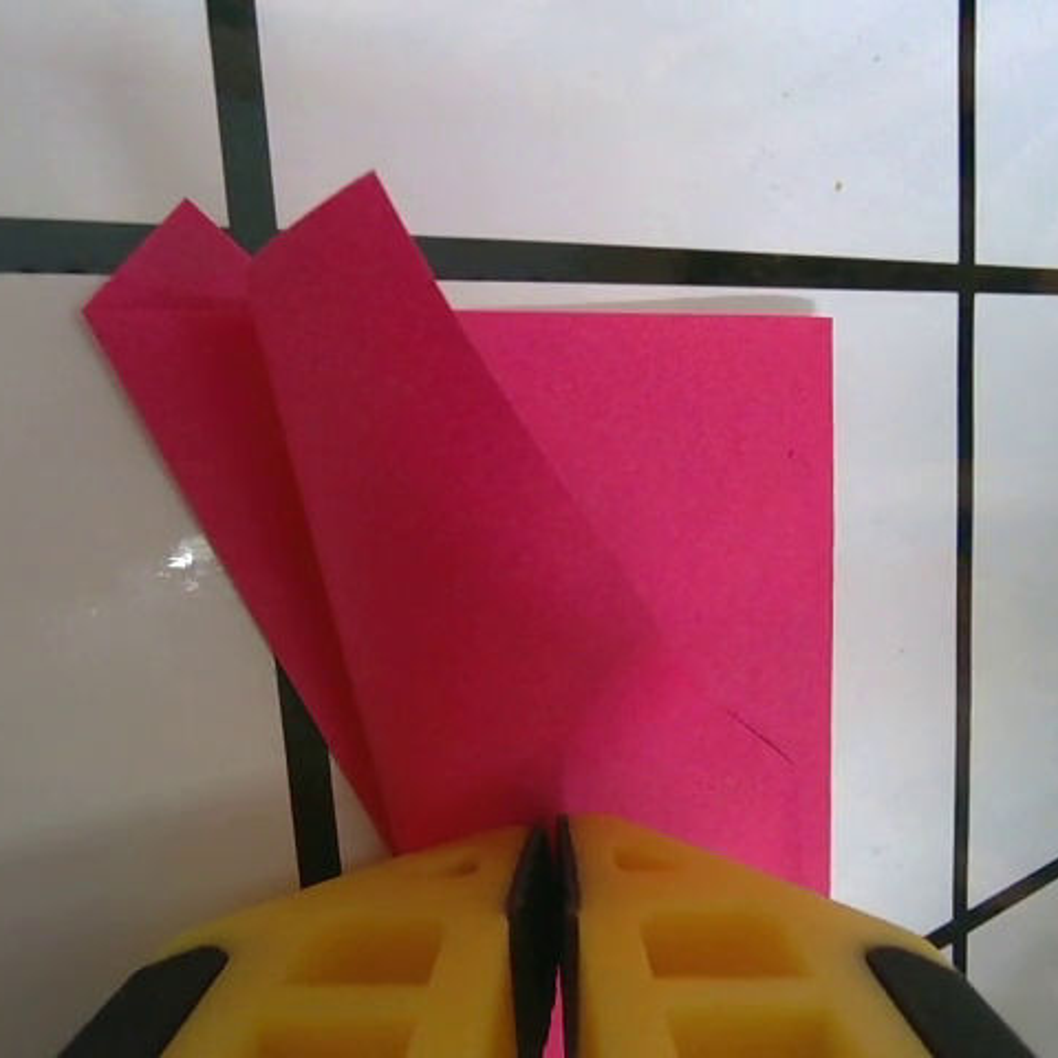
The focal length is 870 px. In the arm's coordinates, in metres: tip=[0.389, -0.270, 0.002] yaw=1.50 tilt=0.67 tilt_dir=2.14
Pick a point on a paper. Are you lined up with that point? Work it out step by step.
Paper: at (525, 541)
Where the gripper would land if it went straight down: (542, 851)
Gap right in the image ≈ -0.004 m
Gap up in the image ≈ 0.035 m
Image right, in the arm's axes = (cos(yaw), sin(yaw)) = (cos(1.50), sin(1.50)) = (0.071, 0.997)
Image up, in the arm's axes = (-sin(yaw), cos(yaw)) = (-0.997, 0.071)
Move = gap right × image right + gap up × image up = -0.004 × (0.071, 0.997) + 0.035 × (-0.997, 0.071) = (-0.035, -0.002) m
Goal = tip + move = (0.389, -0.270) + (-0.035, -0.002) = (0.354, -0.272) m
Length of the move = √((-0.035)² + (-0.002)²) = 0.035 m
Lined up (within 0.02 m)? 0.035 ≥ 0.02, so no
